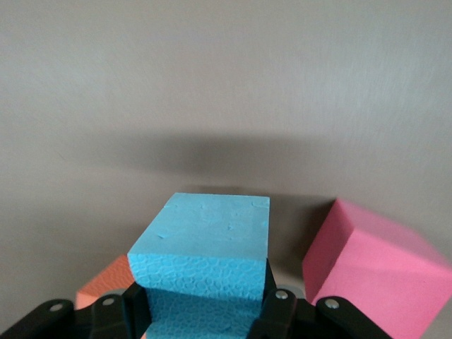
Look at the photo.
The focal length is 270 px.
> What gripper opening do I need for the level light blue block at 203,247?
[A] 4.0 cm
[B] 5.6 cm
[B]
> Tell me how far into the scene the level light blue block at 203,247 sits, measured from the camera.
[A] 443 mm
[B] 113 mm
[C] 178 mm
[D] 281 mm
[B]
